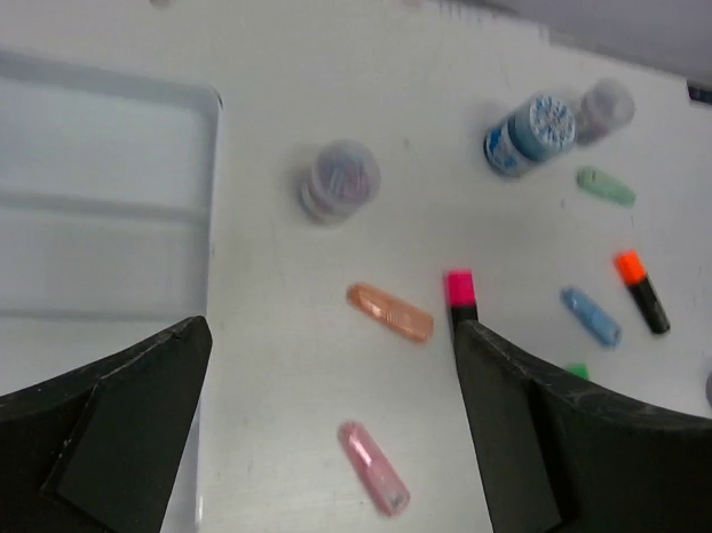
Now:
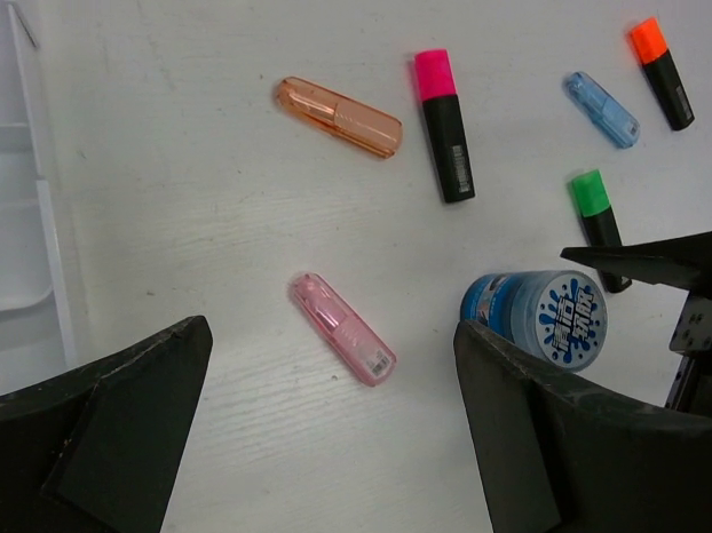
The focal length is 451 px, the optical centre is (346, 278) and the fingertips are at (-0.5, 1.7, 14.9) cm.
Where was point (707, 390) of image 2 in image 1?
out of view
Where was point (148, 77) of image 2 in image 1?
[270, 275]
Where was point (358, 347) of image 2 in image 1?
[383, 483]
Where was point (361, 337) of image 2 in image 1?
[386, 476]
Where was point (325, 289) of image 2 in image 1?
[365, 435]
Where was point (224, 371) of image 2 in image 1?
[284, 486]
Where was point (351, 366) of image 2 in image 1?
[376, 498]
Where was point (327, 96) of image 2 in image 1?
[384, 297]
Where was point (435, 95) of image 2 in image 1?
[460, 300]
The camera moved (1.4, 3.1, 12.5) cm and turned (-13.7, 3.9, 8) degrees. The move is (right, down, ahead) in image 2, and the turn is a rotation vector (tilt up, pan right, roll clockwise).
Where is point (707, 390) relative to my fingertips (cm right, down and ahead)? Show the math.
In image 1: out of view, so can't triangulate
Depth by eye ≈ 21.6 cm
Right of the camera ≈ 17.6 cm
Down from the camera ≈ 5.4 cm
From the fingertips = (right, down, depth) − fingertips = (17.6, 5.4, 21.6) − (-0.5, 1.7, 14.9) = (18.1, 3.7, 6.7) cm
Would the fingertips close on that exact spot? no
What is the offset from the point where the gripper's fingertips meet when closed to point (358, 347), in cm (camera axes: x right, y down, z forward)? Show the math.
In image 1: (383, 483)
Lens distortion: small, but the parallax is too slight for a reliable depth
Depth by eye ≈ 28.1 cm
Right of the camera = (x − centre x) × depth ÷ focal length = (358 − 346) × 28.1 ÷ 451 = 0.7 cm
Down from the camera = (y − centre y) × depth ÷ focal length = (347 − 278) × 28.1 ÷ 451 = 4.3 cm
From the fingertips = (right, down, depth) − fingertips = (0.7, 4.3, 28.1) − (-0.5, 1.7, 14.9) = (1.2, 2.6, 13.2) cm
Would the fingertips close on that exact spot? no
